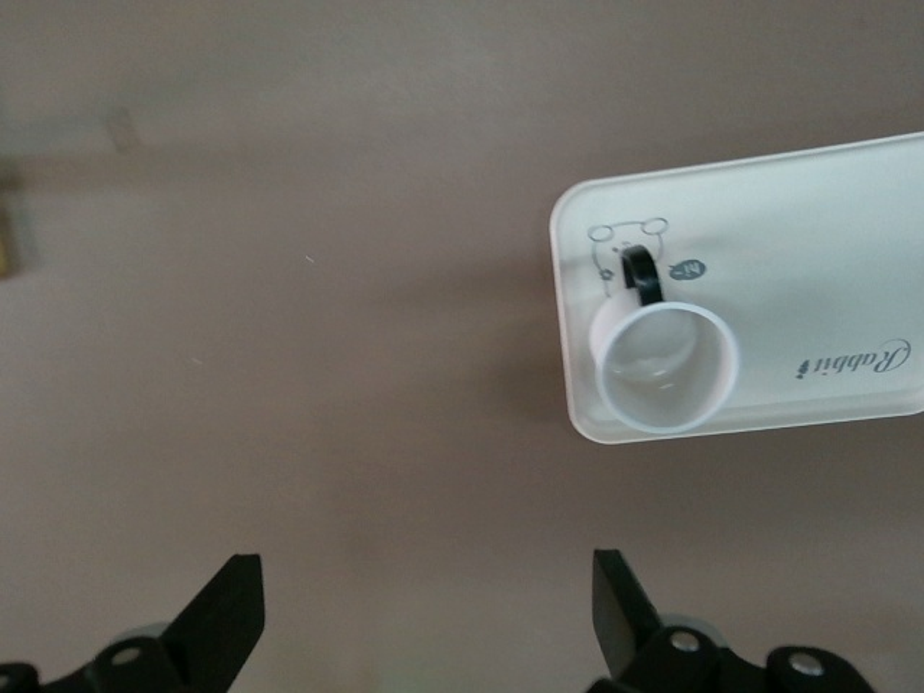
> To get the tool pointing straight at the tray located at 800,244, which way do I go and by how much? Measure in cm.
Right: 26.4 centimeters / up: 12.1 centimeters
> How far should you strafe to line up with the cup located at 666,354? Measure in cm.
Right: 17.4 centimeters
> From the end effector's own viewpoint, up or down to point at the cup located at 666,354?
Up
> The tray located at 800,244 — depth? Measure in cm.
42.3 centimeters
